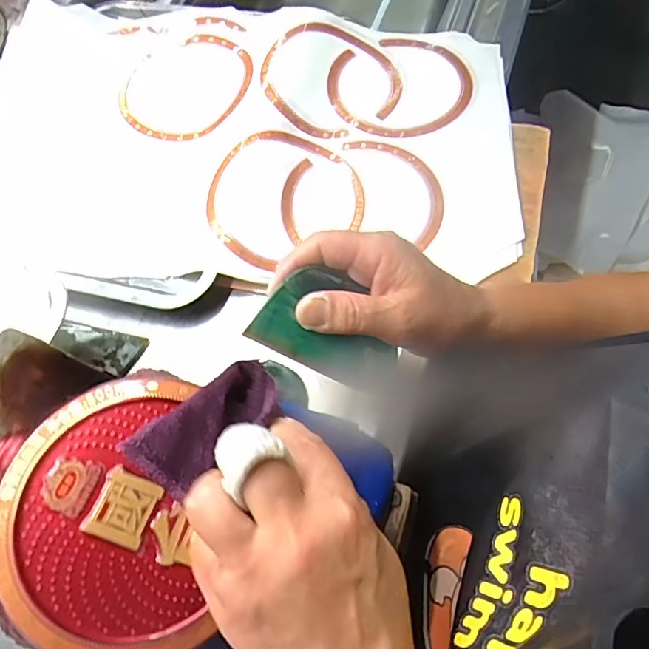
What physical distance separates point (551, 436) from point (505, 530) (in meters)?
0.056

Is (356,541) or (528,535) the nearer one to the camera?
(356,541)

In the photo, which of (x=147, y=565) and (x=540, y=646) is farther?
(x=147, y=565)

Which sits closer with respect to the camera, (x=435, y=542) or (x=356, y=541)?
(x=356, y=541)

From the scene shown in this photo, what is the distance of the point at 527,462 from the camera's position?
266mm

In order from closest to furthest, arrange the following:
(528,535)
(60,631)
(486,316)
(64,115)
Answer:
1. (60,631)
2. (528,535)
3. (486,316)
4. (64,115)

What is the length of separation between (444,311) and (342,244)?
6.8 cm

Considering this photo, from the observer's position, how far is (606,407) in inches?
9.27

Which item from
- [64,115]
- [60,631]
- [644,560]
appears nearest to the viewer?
[644,560]

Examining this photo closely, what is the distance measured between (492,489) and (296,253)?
0.603 feet

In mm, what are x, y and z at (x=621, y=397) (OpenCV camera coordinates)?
(140, 34, 232)

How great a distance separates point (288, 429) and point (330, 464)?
0.112 feet

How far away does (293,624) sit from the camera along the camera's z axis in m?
0.190

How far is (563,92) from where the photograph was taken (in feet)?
3.368

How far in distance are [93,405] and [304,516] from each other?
124 mm

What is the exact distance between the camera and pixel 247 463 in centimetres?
19.8

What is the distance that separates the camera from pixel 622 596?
180 millimetres

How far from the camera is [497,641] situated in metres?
0.219

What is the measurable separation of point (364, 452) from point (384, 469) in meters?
0.016

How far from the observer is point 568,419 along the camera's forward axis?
0.820 ft

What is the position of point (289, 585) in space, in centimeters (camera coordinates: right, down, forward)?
(-1.4, 10.1, 19.0)

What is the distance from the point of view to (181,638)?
0.227 m

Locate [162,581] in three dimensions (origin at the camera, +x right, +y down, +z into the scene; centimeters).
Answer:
(-7.7, 12.1, 23.1)
